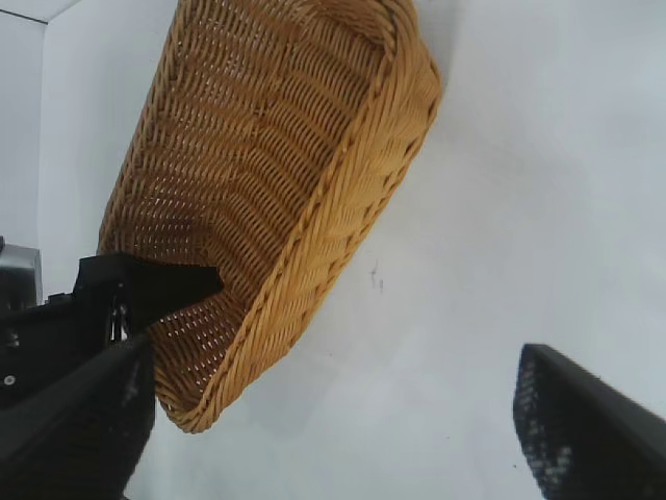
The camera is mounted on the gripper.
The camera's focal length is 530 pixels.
Q: How far from the camera would you say point (x=194, y=390) is?
A) 333 millimeters
B) 182 millimeters
A: A
Q: Which one is less deep in the scene, point (x=212, y=242) or point (x=522, y=252)?
A) point (x=522, y=252)
B) point (x=212, y=242)
A: A
Q: how far away is point (x=479, y=235) from point (x=194, y=390)
A) 196 millimeters
B) 131 millimeters
C) 294 millimeters
D) 441 millimeters
A: A
Q: How far back from the lens is point (x=158, y=331)?
A) 529 millimeters
B) 361 millimeters
A: B
